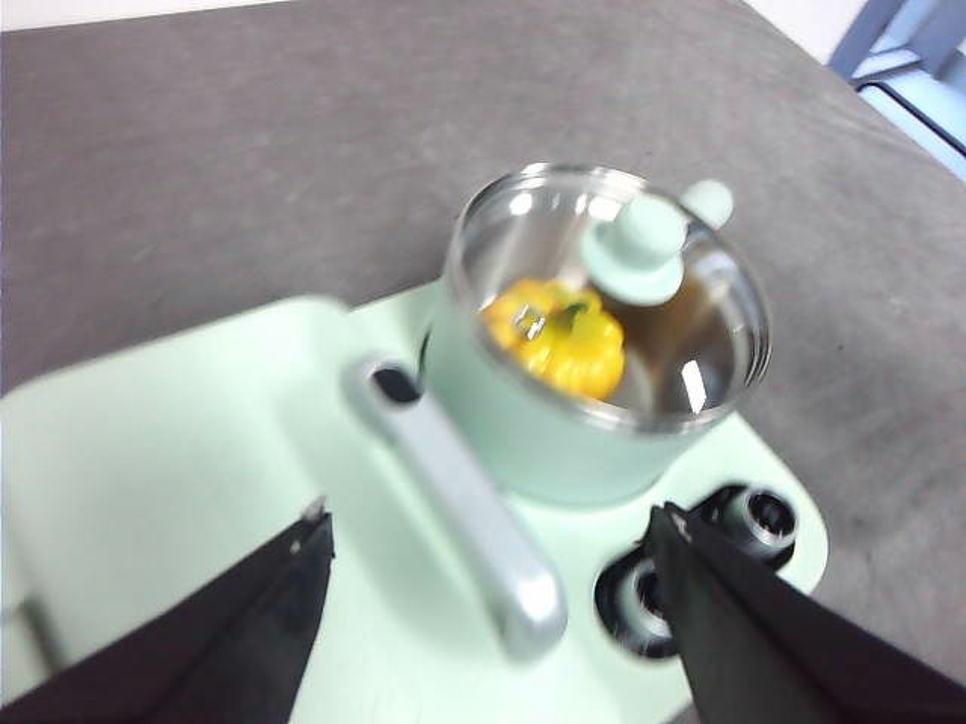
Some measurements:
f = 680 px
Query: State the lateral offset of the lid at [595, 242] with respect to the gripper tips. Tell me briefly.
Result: Looks like 44 millimetres right.
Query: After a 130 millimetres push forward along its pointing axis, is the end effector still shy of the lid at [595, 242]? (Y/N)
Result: Y.
